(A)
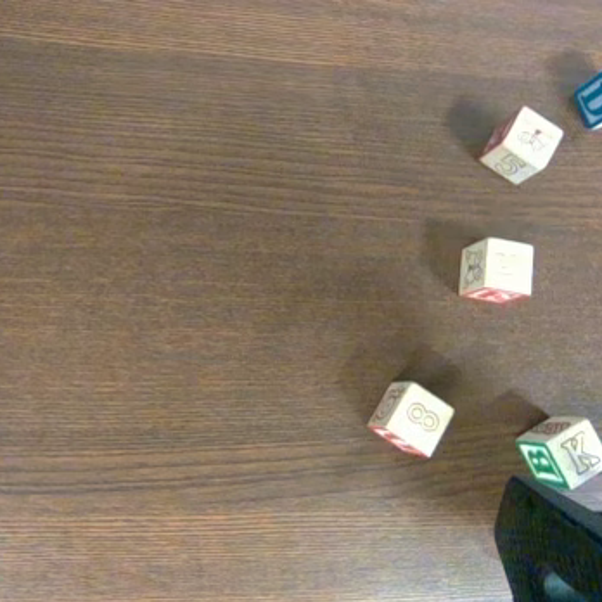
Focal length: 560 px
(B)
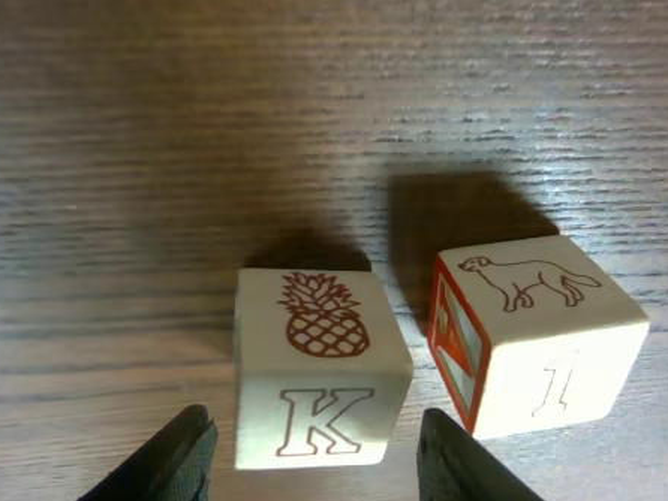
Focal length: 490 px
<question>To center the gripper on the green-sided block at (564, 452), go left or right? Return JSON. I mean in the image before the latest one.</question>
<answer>{"value": "right"}</answer>
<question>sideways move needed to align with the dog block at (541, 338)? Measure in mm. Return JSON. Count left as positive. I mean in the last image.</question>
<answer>{"left_mm": -41}</answer>
